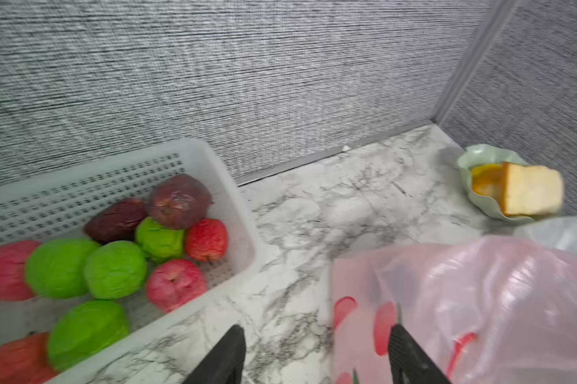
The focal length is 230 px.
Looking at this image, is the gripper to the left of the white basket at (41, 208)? no
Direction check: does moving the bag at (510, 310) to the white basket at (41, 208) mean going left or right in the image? left
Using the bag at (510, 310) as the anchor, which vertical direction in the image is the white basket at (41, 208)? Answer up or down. up
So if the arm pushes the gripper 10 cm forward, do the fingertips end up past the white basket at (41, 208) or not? no
